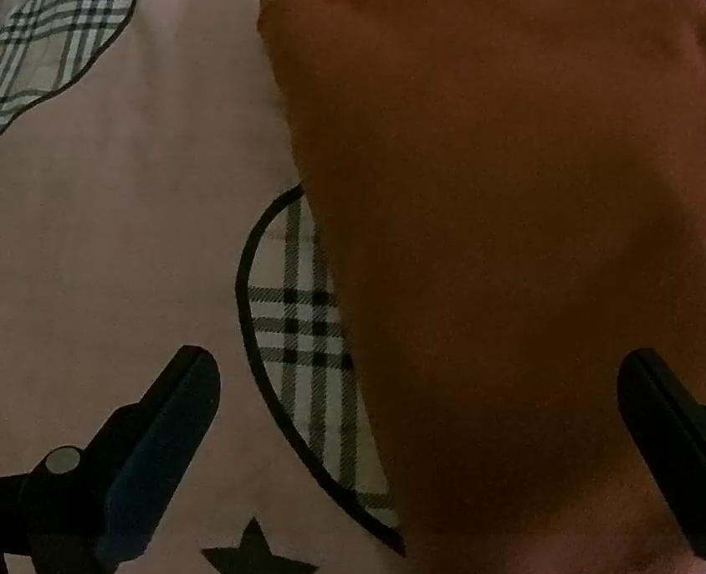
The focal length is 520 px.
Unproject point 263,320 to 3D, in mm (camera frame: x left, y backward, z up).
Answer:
(36, -207, -14)

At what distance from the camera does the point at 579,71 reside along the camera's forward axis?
18.5cm

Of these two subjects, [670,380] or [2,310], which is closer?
[670,380]

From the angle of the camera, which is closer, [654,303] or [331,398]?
[654,303]

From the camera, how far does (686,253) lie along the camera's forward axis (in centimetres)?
15.0

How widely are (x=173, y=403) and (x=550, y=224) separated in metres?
0.128

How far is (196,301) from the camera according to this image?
0.212m

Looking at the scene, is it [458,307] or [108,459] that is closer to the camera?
[108,459]

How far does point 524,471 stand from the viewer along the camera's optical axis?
0.143 meters

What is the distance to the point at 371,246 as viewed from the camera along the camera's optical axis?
0.172 meters

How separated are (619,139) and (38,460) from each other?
0.923 feet

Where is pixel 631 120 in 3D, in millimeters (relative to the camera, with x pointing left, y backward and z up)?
(-109, -173, 63)

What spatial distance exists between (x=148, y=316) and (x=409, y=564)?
144mm

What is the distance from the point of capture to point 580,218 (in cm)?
16.1

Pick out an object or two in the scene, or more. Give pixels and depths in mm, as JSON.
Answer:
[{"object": "pink heart-print bed cover", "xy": [52, 230], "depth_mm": 233}, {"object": "rust-brown folded garment", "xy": [512, 248], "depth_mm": 161}]

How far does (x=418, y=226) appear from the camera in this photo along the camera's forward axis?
16.9cm

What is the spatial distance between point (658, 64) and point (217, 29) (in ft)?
0.758

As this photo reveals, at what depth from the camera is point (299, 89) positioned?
199 mm
